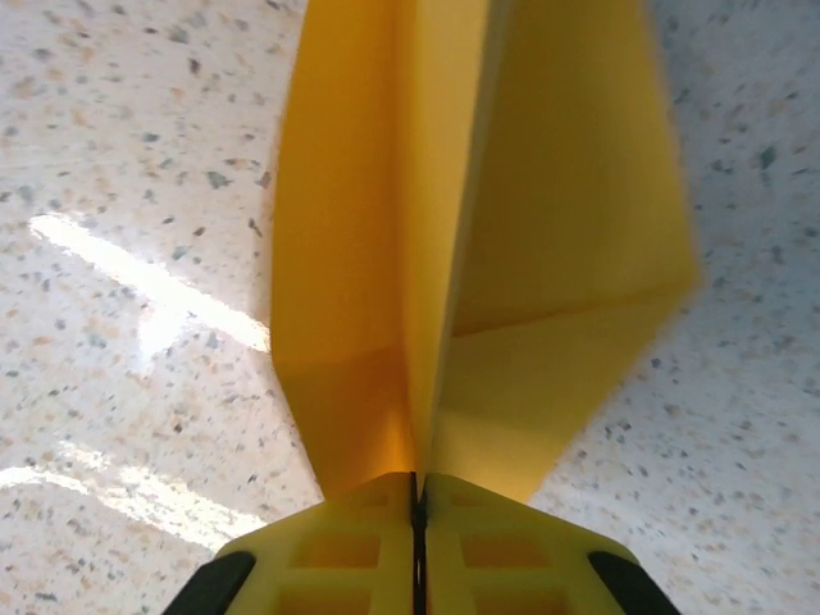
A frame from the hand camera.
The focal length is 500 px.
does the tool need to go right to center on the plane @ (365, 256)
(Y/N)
N.
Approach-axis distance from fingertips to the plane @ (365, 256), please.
3.4 centimetres.
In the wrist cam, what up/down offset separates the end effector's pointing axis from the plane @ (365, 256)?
Up: 3.5 centimetres.
